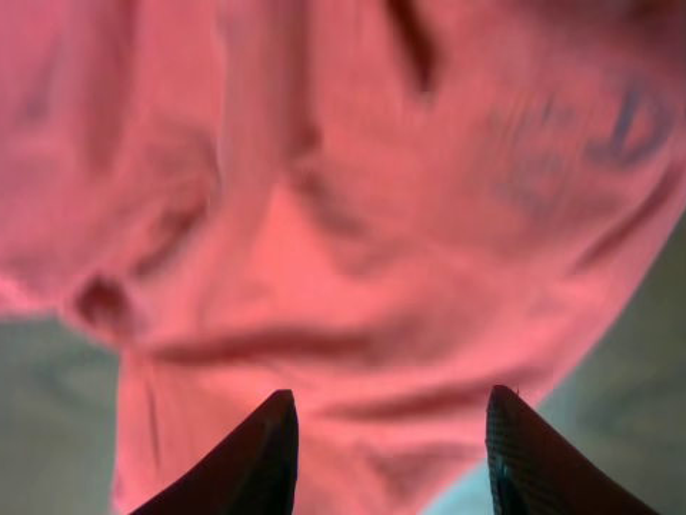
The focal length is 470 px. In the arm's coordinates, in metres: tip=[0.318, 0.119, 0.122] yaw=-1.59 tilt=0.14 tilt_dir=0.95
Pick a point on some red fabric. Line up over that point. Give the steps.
Red fabric: at (346, 228)
Where the gripper would land: (422, 233)
Offset right in the image ≈ -0.036 m
Offset up in the image ≈ 0.000 m
Image right, in the arm's axes = (cos(yaw), sin(yaw)) = (cos(-1.59), sin(-1.59)) = (-0.019, -1.000)
Image up, in the arm's axes = (-sin(yaw), cos(yaw)) = (1.000, -0.019)
Move = offset right × image right + offset up × image up = -0.036 × (-0.019, -1.000) + 0.000 × (1.000, -0.019) = (0.001, 0.036) m
Goal = tip + move = (0.318, 0.119) + (0.001, 0.036) = (0.319, 0.155) m
Distance to move = √(0.001² + 0.036²) = 0.036 m
Lined up already (within 0.02 m)? 0.036 ≥ 0.02, so no
